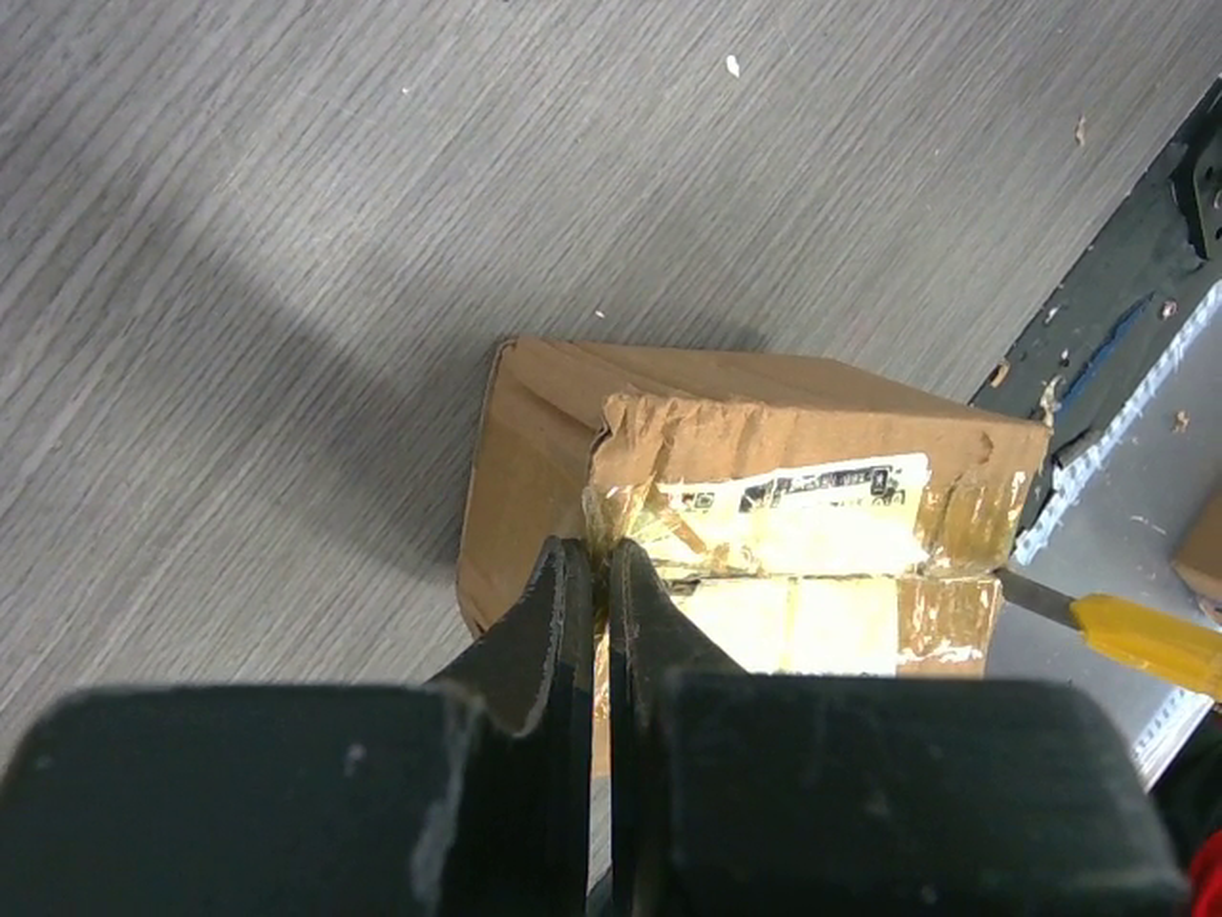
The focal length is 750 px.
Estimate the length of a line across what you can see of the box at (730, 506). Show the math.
Physical span ≈ 13.7 cm
Edges: (474, 473), (1010, 543)
Apparent span = √((1010 − 474)² + (543 − 473)²) = 541 px
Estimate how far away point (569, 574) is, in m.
0.119
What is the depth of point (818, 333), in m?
0.268
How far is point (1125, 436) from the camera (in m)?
0.411
